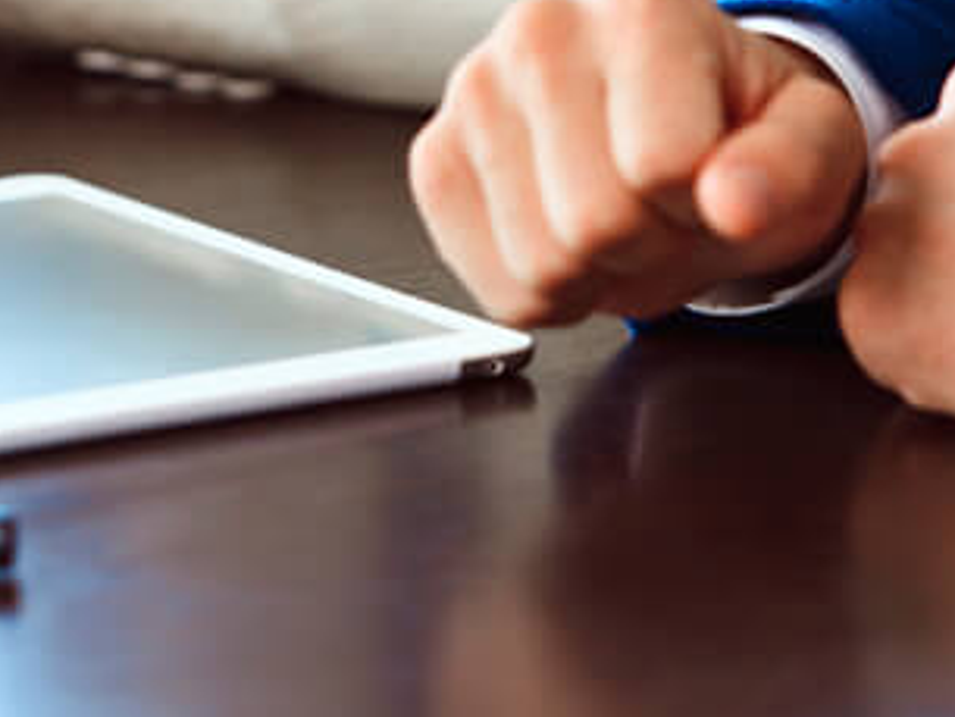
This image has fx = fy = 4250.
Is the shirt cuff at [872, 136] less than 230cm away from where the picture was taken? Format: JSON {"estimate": true}
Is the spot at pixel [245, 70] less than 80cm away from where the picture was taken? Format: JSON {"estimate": false}
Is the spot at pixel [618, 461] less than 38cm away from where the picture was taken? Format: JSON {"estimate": false}
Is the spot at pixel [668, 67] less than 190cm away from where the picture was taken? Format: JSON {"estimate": true}
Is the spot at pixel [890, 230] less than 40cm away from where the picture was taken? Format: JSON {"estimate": false}
